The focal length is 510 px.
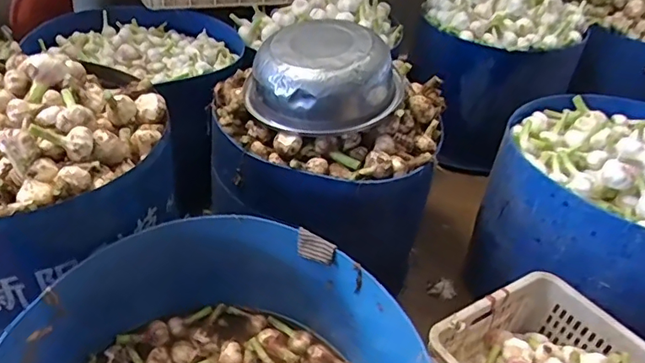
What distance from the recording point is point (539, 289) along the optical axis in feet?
3.759

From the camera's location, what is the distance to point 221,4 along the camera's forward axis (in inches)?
69.94

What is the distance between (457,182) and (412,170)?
2.745 feet

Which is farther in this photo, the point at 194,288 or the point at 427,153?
the point at 427,153

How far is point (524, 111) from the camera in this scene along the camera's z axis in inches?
54.02

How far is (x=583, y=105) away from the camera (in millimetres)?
1418

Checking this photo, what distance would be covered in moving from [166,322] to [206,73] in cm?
76.0

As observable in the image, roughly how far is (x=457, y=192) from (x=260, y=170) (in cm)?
95.6

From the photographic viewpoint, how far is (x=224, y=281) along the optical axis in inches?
39.66

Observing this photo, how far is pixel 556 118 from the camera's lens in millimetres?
1393

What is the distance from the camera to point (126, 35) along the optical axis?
5.555ft

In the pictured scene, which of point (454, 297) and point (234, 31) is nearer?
point (454, 297)

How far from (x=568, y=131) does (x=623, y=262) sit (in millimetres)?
398

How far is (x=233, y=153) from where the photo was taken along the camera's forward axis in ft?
3.714

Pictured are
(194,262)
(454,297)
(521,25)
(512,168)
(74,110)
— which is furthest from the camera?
(521,25)

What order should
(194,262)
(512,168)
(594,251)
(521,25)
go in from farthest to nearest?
(521,25), (512,168), (594,251), (194,262)

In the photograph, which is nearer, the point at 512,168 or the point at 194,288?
the point at 194,288

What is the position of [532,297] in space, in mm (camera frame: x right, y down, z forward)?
(459, 258, 1163)

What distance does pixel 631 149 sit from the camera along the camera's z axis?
1180 mm

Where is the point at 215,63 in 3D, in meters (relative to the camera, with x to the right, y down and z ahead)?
(-0.353, -0.384, 1.647)

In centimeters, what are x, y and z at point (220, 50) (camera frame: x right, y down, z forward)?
(-34.0, -43.1, 166.5)

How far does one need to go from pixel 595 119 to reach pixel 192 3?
126.5cm

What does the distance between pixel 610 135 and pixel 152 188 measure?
1.069 meters
